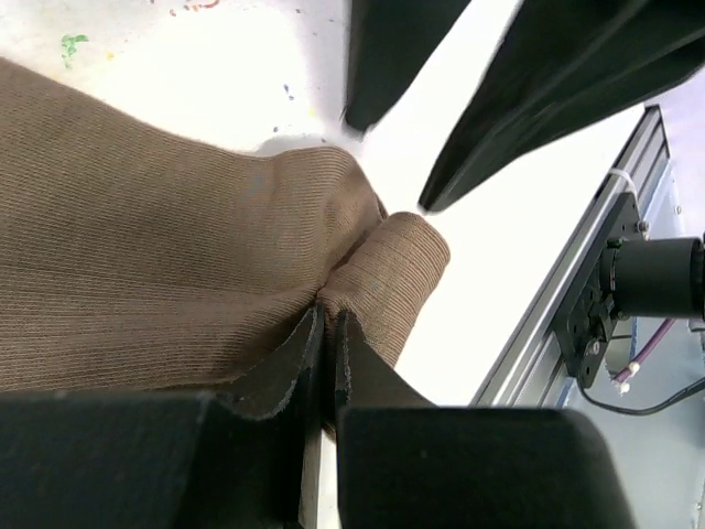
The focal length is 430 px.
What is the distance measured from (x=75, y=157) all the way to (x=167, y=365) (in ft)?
0.197

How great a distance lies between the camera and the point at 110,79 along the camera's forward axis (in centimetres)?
12.0

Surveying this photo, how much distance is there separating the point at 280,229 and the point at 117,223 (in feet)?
0.165

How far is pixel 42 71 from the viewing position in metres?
0.109

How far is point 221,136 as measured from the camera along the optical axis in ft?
0.465

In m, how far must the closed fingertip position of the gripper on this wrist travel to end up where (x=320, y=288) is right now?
0.014

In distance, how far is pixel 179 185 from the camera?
5.01 inches

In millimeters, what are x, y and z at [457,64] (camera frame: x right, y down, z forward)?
(59, -111, 235)

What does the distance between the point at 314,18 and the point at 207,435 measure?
175mm

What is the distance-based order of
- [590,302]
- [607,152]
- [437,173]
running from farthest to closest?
[607,152] > [590,302] > [437,173]

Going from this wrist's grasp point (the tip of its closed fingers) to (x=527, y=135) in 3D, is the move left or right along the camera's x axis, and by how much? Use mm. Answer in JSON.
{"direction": "right", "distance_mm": 54}

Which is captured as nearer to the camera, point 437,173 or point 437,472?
point 437,472

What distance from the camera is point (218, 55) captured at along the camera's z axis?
0.141 m

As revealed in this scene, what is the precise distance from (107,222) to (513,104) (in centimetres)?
10.4

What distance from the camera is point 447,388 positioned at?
8.77 inches

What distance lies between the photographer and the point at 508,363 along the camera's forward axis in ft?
0.866

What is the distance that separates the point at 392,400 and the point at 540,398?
25.7cm

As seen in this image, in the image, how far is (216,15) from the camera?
141 millimetres

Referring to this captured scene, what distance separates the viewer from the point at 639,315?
0.341 meters

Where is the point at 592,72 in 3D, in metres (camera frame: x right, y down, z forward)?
(0.055, -0.044, 0.097)

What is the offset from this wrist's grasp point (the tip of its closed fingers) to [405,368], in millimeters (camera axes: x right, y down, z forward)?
(32, 29, 51)

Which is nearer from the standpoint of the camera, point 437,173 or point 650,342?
point 437,173

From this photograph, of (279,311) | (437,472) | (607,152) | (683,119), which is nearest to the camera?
(437,472)

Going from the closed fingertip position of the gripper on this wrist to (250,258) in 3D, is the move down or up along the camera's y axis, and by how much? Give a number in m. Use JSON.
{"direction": "up", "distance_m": 0.021}

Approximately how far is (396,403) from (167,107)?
0.111 meters

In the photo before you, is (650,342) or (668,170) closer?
(650,342)

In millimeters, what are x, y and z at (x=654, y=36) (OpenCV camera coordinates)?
(65, -49, 91)
